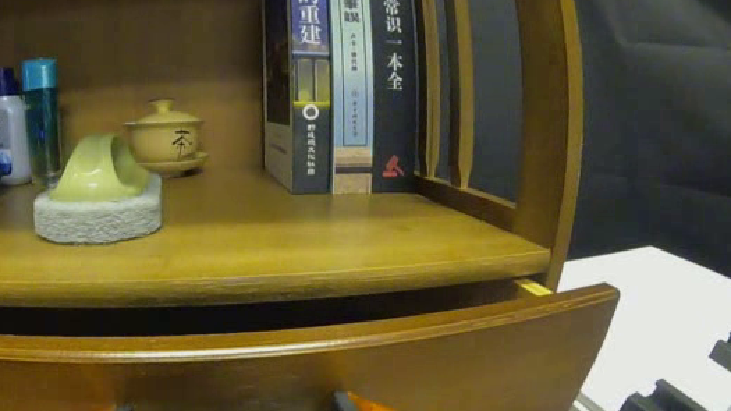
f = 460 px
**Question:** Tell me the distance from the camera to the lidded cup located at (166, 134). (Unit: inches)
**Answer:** 16.1 inches

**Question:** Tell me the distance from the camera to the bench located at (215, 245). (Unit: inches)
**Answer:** 8.9 inches

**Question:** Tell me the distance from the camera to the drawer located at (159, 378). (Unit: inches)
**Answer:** 4.6 inches

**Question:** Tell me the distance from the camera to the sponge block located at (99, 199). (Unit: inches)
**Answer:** 8.6 inches

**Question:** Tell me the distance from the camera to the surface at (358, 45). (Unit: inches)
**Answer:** 14.0 inches

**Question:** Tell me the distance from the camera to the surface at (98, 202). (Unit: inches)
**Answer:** 8.5 inches

